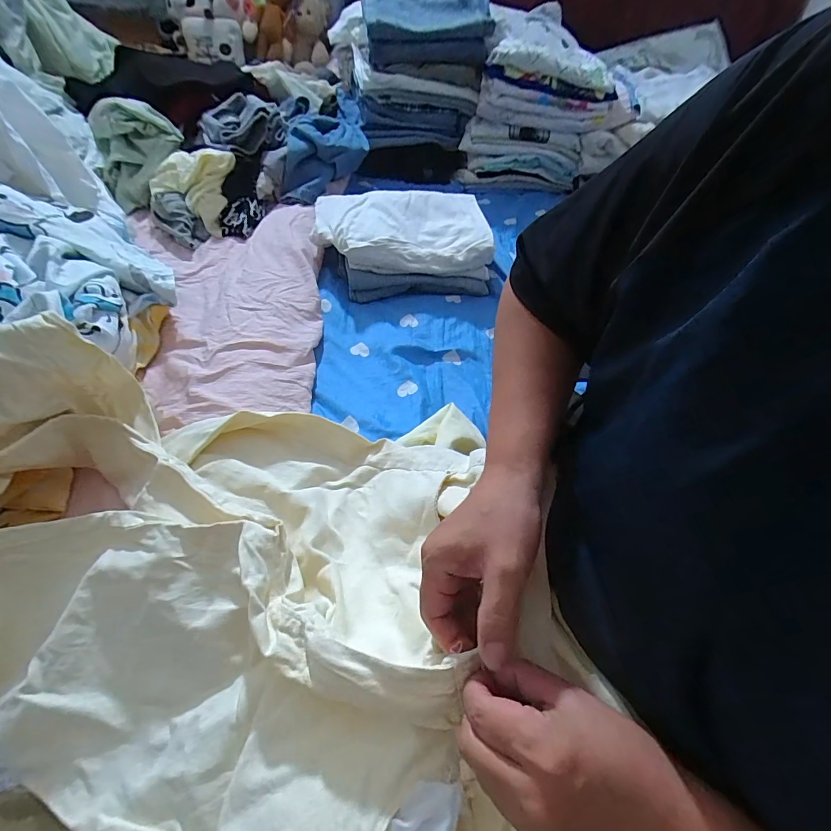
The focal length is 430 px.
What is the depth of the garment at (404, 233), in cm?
77.8
